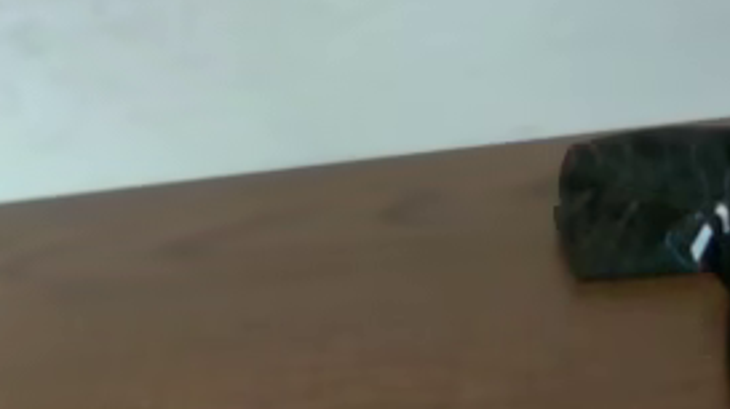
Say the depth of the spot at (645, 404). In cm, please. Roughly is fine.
That's 35 cm.
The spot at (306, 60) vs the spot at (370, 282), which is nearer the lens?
Looks like the spot at (370, 282).
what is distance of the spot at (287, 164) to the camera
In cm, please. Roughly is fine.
61 cm from the camera.
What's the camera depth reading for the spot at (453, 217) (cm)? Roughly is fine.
52 cm.
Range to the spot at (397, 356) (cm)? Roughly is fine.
I'd estimate 41 cm.
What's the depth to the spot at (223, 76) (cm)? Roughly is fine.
Close to 59 cm.
